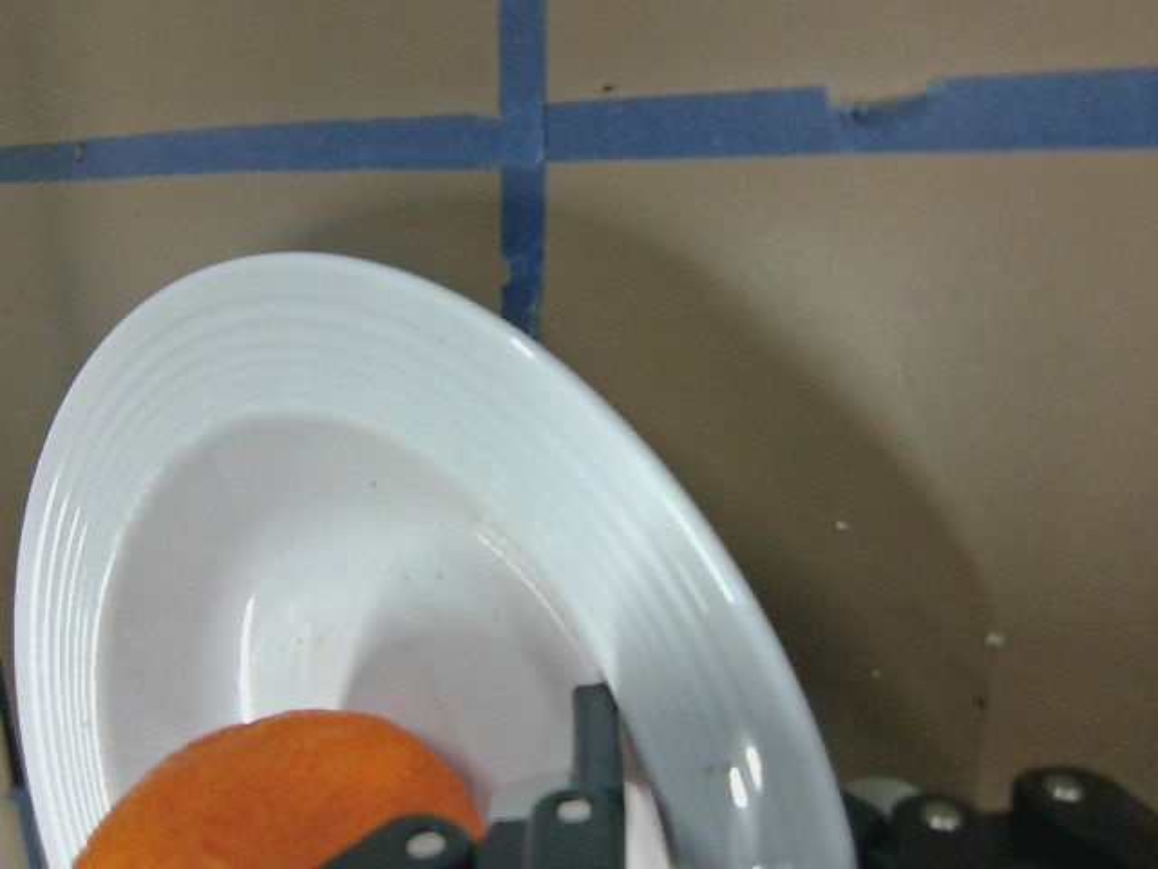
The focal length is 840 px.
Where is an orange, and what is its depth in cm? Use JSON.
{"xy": [279, 792], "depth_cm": 15.8}
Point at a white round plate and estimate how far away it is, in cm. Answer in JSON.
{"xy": [322, 487], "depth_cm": 17.3}
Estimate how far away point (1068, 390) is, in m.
0.12
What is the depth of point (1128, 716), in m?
0.12
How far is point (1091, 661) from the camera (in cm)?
12.4
